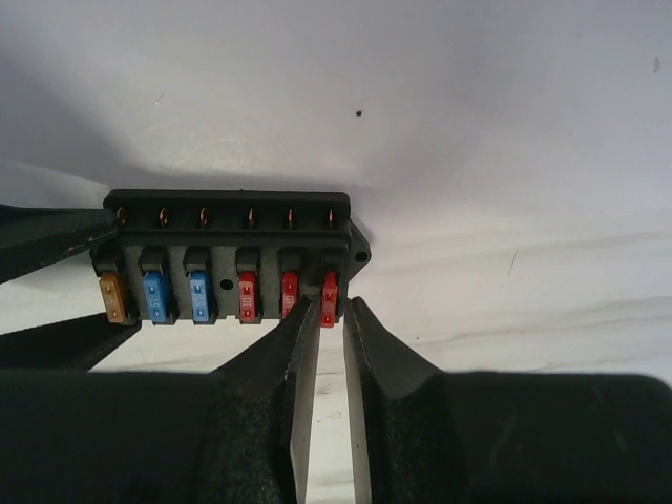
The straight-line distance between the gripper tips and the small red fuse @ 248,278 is 0.028 metres.
